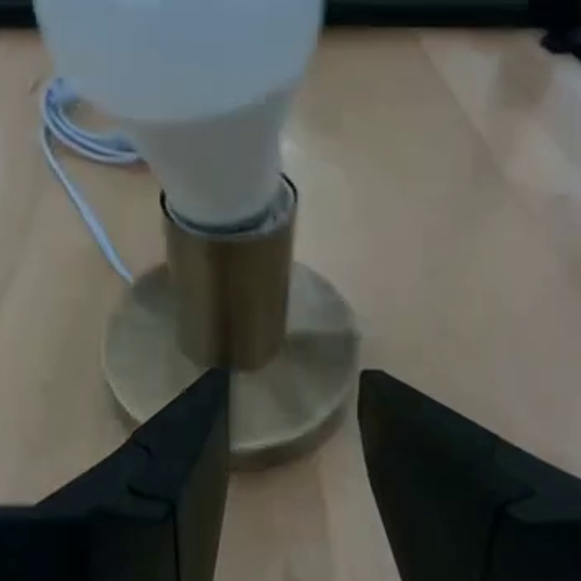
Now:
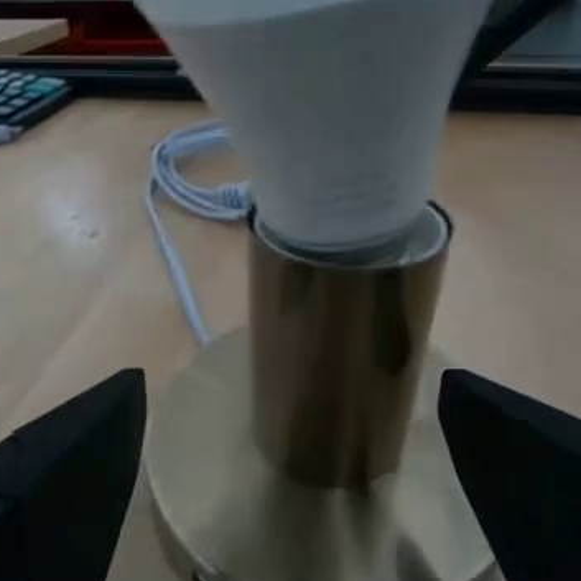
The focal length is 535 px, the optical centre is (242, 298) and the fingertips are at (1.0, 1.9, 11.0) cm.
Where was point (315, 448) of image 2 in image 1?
[228, 351]
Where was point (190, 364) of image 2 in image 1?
[125, 301]
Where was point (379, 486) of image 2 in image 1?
[270, 366]
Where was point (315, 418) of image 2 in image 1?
[228, 333]
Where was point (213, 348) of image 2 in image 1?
[140, 286]
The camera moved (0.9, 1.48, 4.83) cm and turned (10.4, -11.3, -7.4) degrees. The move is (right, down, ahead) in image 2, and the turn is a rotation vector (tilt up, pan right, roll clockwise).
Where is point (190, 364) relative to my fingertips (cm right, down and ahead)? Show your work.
In image 1: (125, 301)
Lens distortion: small
Without the rotation = (125, 301) rotated by (-10.4, 11.3, 7.4) degrees = (226, 390)
Shift in x = 226 − 190 = 36 px
Pixels from centre = 226 − 242 = -16 px
Depth = (focal length × move right − pixels from centre × move ahead) / shift = (535 × 0.9 − (-16) × 4.83) / 36 = (481.5 − (-77.28)) / 36 = 558.78 / 36 = 15.5 cm
Right of the camera = (x − centre x) × depth / focal length = (190 − 242) × 15.5 / 535 = -1.5 cm
Down from the camera = (y − centre y) × depth / focal length = (364 − 298) × 15.5 / 535 = 1.9 cm
Offset = (right, down, depth) − fingertips = (-1.5, 1.9, 15.5) − (1.0, 1.9, 11.0) = (-2.5, 0.0, 4.5) cm
Would closing now pinch that exact spot? no
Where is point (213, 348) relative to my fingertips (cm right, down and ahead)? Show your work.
In image 1: (140, 286)
Lens distortion: small
Without the rotation = (140, 286) rotated by (-10.4, 11.3, 7.4) degrees = (242, 377)
Shift in x = 242 − 213 = 29 px
Pixels from centre = 242 − 242 = 0 px
Depth = (focal length × move right − pixels from centre × move ahead) / shift = (535 × 0.9 − 0 × 4.83) / 29 = (481.5 − 0) / 29 = 481.5 / 29 = 16.6 cm
Right of the camera = (x − centre x) × depth / focal length = (213 − 242) × 16.6 / 535 = -0.9 cm
Down from the camera = (y − centre y) × depth / focal length = (348 − 298) × 16.6 / 535 = 1.6 cm
Offset = (right, down, depth) − fingertips = (-0.9, 1.6, 16.6) − (1.0, 1.9, 11.0) = (-1.9, -0.3, 5.6) cm
Would closing now pinch that exact spot? no
